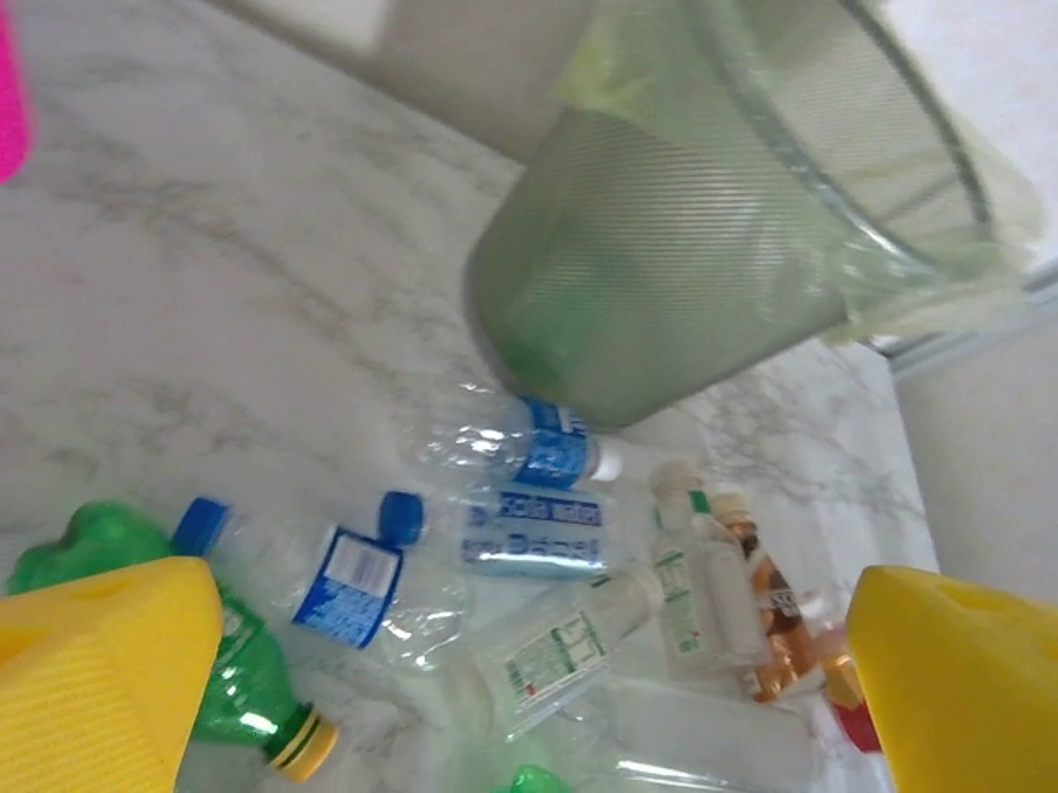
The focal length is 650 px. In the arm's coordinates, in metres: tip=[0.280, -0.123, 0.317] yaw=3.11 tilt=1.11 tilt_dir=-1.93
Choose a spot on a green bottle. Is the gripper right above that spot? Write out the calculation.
Green bottle: at (252, 709)
Where the gripper would land: (222, 686)
Error right in the image ≈ 0.015 m
Error up in the image ≈ -0.009 m
Image right, in the arm's axes = (cos(yaw), sin(yaw)) = (cos(3.11), sin(3.11)) = (-1.000, 0.032)
Image up, in the arm's axes = (-sin(yaw), cos(yaw)) = (-0.032, -1.000)
Move = error right · image right + error up · image up = 0.015 · (-1.000, 0.032) + (-0.009) · (-0.032, -1.000) = (-0.015, 0.009) m
Target = tip + move = (0.280, -0.123) + (-0.015, 0.009) = (0.265, -0.114) m
Length of the move = √((-0.015)² + 0.009²) = 0.017 m
Lined up (within 0.02 m)? 0.017 < 0.02, so yes
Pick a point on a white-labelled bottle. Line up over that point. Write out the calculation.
White-labelled bottle: at (534, 660)
Where the gripper would land: (222, 686)
Error right in the image ≈ 0.160 m
Error up in the image ≈ 0.021 m
Image right, in the arm's axes = (cos(yaw), sin(yaw)) = (cos(3.11), sin(3.11)) = (-1.000, 0.032)
Image up, in the arm's axes = (-sin(yaw), cos(yaw)) = (-0.032, -1.000)
Move = error right · image right + error up · image up = 0.160 · (-1.000, 0.032) + 0.021 · (-0.032, -1.000) = (-0.161, -0.016) m
Target = tip + move = (0.280, -0.123) + (-0.161, -0.016) = (0.119, -0.139) m
Length of the move = √((-0.161)² + (-0.016)²) = 0.162 m
Lined up before moving (within 0.02 m)? 0.162 ≥ 0.02, so no
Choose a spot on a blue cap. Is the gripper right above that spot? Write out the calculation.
Blue cap: at (402, 511)
Where the gripper would land: (222, 686)
Error right in the image ≈ 0.081 m
Error up in the image ≈ 0.100 m
Image right, in the arm's axes = (cos(yaw), sin(yaw)) = (cos(3.11), sin(3.11)) = (-1.000, 0.032)
Image up, in the arm's axes = (-sin(yaw), cos(yaw)) = (-0.032, -1.000)
Move = error right · image right + error up · image up = 0.081 · (-1.000, 0.032) + 0.100 · (-0.032, -1.000) = (-0.084, -0.097) m
Target = tip + move = (0.280, -0.123) + (-0.084, -0.097) = (0.196, -0.220) m
Length of the move = √((-0.084)² + (-0.097)²) = 0.128 m
Lined up (within 0.02 m)? 0.128 ≥ 0.02, so no
